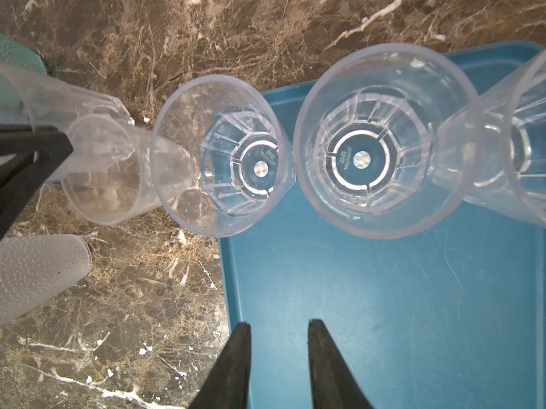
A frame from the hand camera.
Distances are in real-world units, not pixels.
Can you estimate how far the spot at pixel column 236, row 377 is from the spot at pixel column 374, row 277?
Answer: 16.7 cm.
Can you estimate how far the spot at pixel column 37, row 185 is from the spot at pixel column 357, row 261?
Answer: 24.7 cm.
Can you estimate how far the spot at pixel column 432, row 391 is from the spot at pixel column 256, row 65?
Answer: 31.4 cm.
How far is the spot at pixel column 220, row 386 from where the picture was taken?
Answer: 6.4 cm.
How far off is the spot at pixel column 256, row 65 from whoever took this picture?
Answer: 21.2 cm.
Tell me: the spot at pixel column 357, row 261 or the spot at pixel column 236, row 377, which is nearer the camera?
Answer: The spot at pixel column 236, row 377.
What's the distance from my viewpoint to the spot at pixel column 37, row 185?
Answer: 16.1 cm.
Can you tell how far the spot at pixel column 432, row 391 is from the camera?
Answer: 19.9 cm.
